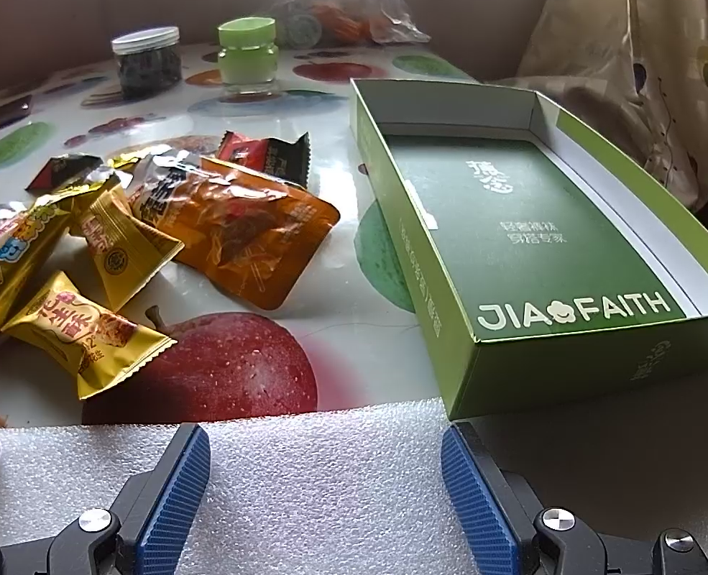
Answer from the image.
### How far is the green box located at 533,238 from me, looking through this camera in cm?
20.2 cm

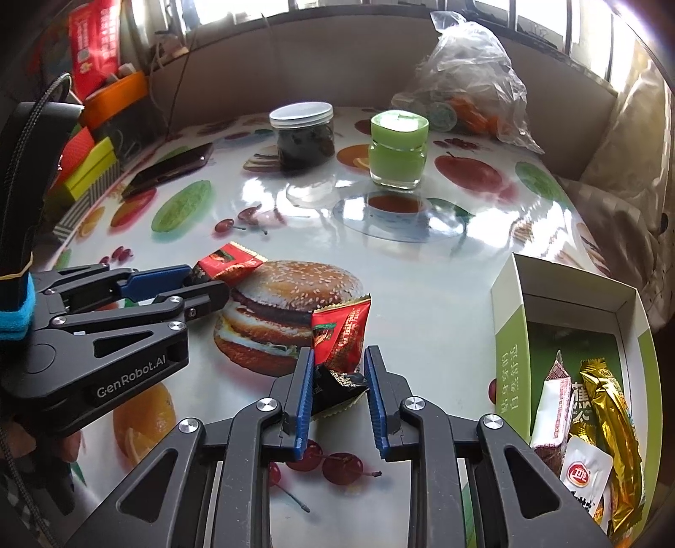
### How far is the green-and-white box located at 513,363 from me, looking through this camera in cm?
10.4 cm

